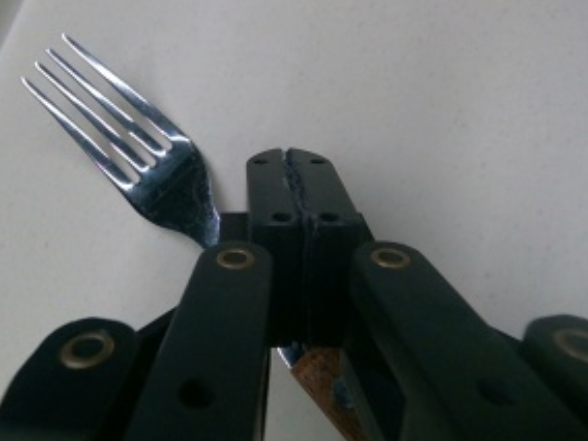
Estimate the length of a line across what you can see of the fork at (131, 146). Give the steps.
True size ≈ 2.3 cm
Opposite edges: (105, 172), (163, 115)
Size in the image = √((163 - 105)² + (172 - 115)²) = 81 px
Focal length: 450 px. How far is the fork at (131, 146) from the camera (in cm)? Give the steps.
Depth = focal length × true size / size in the image = 450 × 2.3 / 81 = 12.8 cm
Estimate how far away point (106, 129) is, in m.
0.135
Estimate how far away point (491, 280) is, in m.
0.093
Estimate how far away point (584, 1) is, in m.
0.102
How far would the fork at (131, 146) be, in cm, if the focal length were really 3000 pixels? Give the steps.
Depth = focal length × true size / size in the image = 3000 × 2.3 / 81 = 85.2 cm
